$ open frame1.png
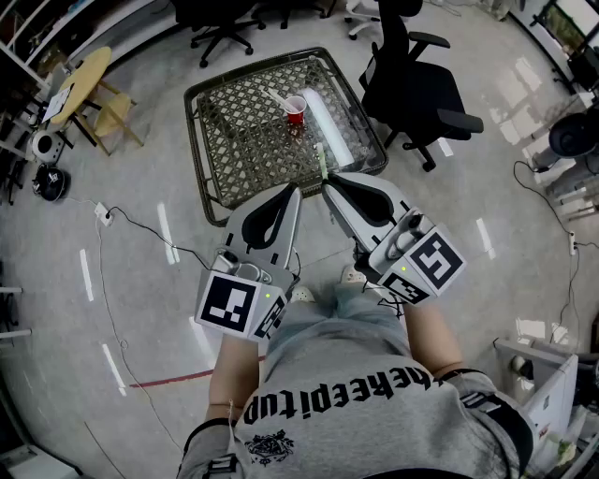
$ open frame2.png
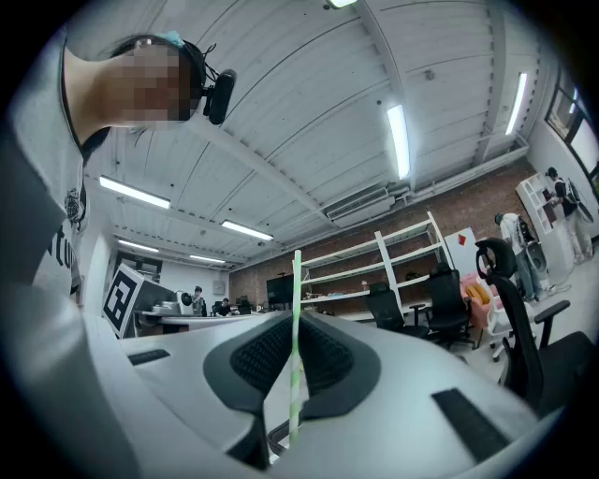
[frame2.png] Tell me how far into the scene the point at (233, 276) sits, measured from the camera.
about 5.28 metres
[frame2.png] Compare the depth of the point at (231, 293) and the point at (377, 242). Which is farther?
the point at (231, 293)
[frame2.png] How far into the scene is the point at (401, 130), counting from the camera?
about 1.07 metres
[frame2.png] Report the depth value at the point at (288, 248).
about 4.06 metres
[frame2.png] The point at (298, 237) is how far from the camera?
about 3.84 metres
